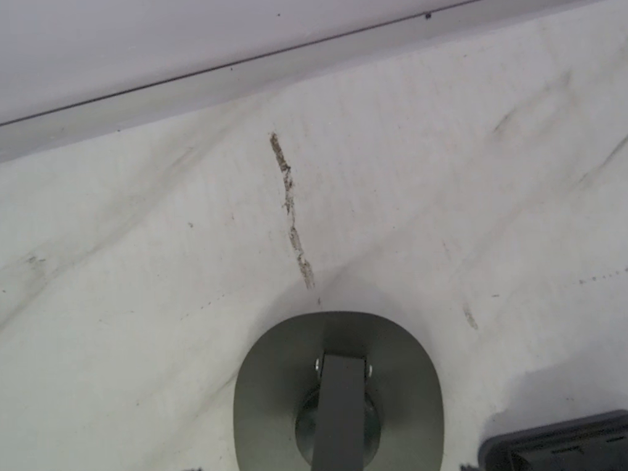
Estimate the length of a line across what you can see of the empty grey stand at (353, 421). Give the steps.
True span ≈ 8.4 cm
Opposite edges: (233, 417), (443, 425)
Apparent span = √((443 − 233)² + (425 − 417)²) = 210 px
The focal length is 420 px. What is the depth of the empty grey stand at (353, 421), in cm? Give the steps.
Depth = focal length × true span / apparent span = 420 × 8.4 / 210 = 16.8 cm
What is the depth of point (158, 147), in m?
0.20
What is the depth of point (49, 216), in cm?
19.2
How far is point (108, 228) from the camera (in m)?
0.19
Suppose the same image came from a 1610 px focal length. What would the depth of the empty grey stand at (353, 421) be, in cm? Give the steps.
Depth = focal length × true span / apparent span = 1610 × 8.4 / 210 = 64.4 cm
